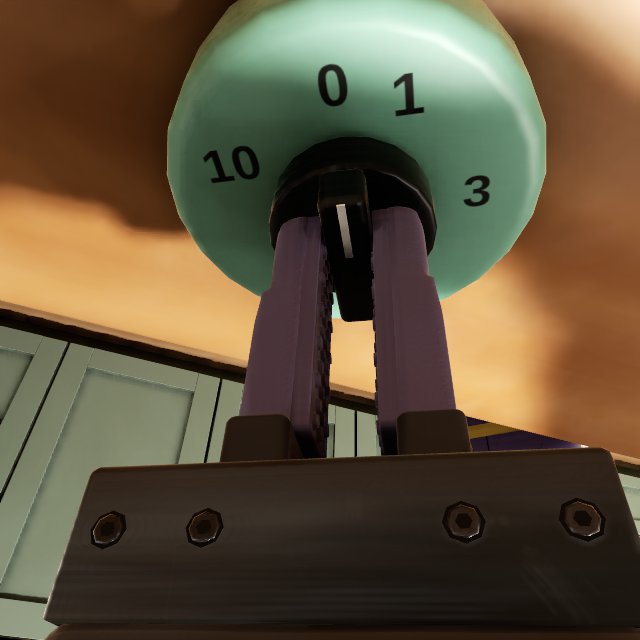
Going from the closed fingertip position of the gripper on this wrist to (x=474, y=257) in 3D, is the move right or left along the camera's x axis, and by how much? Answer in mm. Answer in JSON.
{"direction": "right", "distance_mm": 35}

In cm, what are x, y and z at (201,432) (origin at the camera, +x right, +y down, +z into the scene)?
(-28.5, 27.0, 131.2)

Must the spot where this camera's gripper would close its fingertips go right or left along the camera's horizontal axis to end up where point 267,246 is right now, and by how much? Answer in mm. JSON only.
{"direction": "left", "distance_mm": 22}

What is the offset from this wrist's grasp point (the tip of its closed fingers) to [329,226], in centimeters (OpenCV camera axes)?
(-0.5, 0.0, -1.5)

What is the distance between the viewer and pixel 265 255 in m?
0.153

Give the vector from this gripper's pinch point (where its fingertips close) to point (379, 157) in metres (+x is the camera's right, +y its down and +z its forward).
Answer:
(0.005, -0.016, -0.011)

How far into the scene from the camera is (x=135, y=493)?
73 millimetres

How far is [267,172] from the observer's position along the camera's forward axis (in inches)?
5.22

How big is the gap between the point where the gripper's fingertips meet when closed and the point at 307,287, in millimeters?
26

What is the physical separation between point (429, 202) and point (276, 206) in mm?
34

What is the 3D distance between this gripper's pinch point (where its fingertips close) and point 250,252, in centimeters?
3.6

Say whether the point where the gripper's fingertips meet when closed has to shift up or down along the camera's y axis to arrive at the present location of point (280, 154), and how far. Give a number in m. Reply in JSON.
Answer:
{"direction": "up", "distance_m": 0.020}

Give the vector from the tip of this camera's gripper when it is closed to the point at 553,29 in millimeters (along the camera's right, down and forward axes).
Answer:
(50, -52, 5)

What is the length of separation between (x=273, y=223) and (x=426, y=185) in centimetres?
3.6

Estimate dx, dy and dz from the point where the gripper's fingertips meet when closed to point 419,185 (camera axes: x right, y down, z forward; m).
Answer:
(0.014, -0.011, -0.009)

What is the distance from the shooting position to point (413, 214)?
0.118 m

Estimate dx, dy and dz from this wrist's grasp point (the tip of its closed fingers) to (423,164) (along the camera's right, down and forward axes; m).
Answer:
(0.017, -0.018, 0.000)

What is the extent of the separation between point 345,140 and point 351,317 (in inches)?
1.64

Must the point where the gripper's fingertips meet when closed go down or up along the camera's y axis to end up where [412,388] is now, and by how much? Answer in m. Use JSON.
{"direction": "down", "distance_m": 0.030}

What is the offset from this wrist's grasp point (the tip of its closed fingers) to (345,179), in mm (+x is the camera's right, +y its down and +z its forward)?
(-2, -10, -16)
